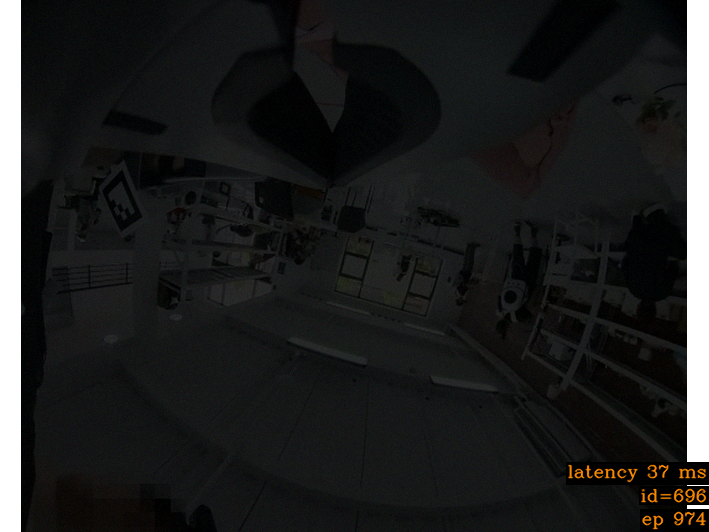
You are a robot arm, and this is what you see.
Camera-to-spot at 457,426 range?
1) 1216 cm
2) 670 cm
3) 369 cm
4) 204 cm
4) 204 cm
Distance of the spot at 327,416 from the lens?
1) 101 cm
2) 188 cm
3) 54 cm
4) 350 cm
2) 188 cm
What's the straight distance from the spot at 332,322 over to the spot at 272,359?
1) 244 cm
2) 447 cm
1) 244 cm
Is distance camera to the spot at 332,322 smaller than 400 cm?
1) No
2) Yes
1) No
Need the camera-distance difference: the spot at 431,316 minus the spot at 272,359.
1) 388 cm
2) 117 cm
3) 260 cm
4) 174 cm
3) 260 cm
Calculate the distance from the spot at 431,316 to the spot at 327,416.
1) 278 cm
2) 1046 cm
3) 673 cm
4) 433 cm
4) 433 cm
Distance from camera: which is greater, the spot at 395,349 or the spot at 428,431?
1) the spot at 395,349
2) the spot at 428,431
1) the spot at 395,349
